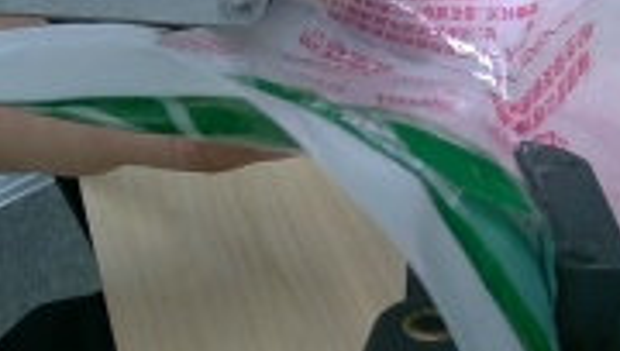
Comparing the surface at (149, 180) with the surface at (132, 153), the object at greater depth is the surface at (149, 180).
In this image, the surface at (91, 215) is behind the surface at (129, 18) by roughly 26.0 cm.
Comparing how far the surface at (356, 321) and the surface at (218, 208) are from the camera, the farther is the surface at (218, 208).
